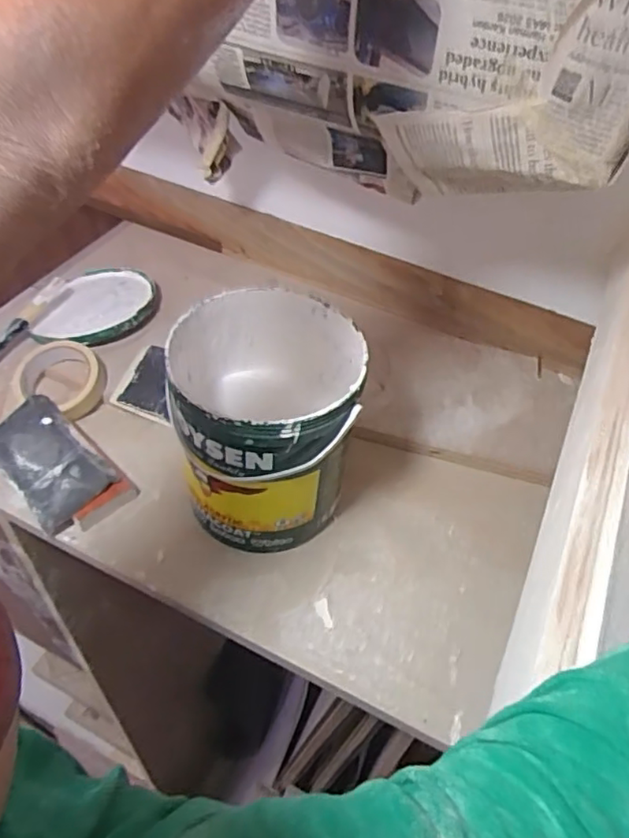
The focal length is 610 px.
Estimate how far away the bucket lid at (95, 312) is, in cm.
81.0
